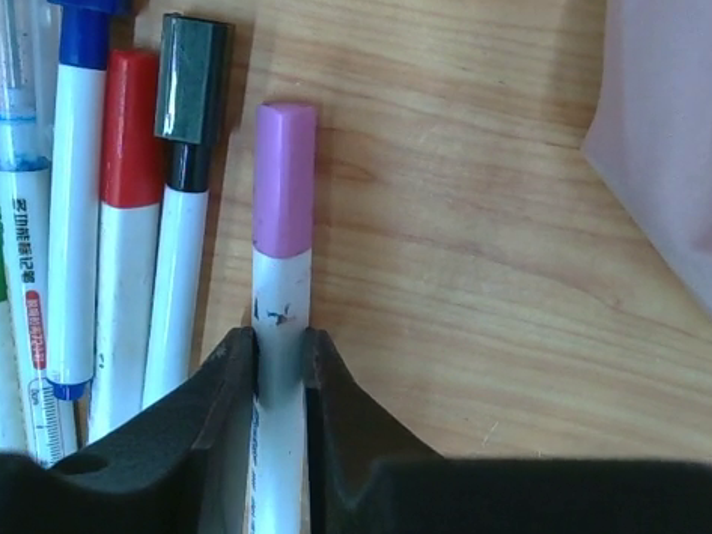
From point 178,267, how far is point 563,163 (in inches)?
3.31

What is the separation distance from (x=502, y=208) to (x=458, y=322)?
0.028 metres

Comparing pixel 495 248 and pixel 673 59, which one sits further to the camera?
pixel 495 248

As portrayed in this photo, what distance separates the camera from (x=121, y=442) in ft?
0.266

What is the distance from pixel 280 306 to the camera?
5.37 inches

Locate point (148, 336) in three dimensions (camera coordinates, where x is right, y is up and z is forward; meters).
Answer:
(-0.046, -0.015, 0.141)

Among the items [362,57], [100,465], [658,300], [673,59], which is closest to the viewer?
[100,465]

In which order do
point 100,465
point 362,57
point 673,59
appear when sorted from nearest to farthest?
1. point 100,465
2. point 673,59
3. point 362,57

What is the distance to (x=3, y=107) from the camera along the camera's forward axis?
12.1cm

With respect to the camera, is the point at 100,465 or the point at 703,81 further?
the point at 703,81

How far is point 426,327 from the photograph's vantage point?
0.496 feet

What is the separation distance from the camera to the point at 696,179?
10.6cm

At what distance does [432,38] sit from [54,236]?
0.086 meters

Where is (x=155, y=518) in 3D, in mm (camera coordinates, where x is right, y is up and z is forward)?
(-16, -20, 51)

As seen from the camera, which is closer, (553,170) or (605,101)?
(605,101)

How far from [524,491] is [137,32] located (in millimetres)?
122

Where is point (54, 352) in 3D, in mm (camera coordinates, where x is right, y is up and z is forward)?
(-65, -19, 135)

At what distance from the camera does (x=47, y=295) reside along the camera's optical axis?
0.134 m

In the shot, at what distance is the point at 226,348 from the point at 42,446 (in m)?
0.058

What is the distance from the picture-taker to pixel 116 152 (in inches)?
4.89

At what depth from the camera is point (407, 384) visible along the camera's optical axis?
0.156m

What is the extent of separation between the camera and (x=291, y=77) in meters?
0.131
